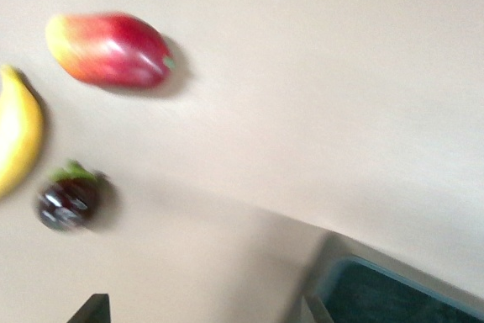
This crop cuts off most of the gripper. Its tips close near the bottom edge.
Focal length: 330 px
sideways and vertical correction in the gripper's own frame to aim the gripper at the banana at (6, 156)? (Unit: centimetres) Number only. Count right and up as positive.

(-21.6, 8.2)

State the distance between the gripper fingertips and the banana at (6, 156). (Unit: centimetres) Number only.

29.0

